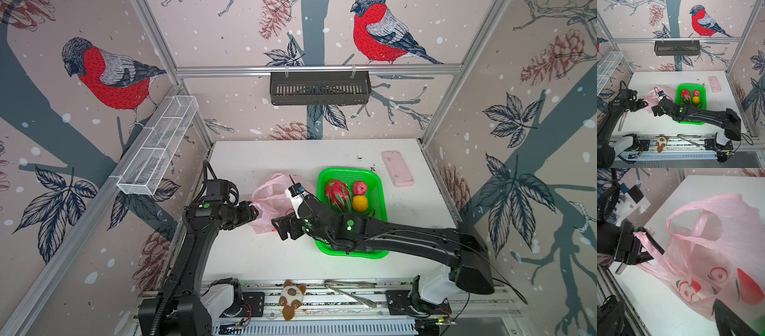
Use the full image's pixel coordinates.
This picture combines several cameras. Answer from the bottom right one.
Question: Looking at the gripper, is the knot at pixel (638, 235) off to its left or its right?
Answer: left

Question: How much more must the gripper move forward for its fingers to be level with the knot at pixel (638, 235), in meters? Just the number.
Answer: 0.085

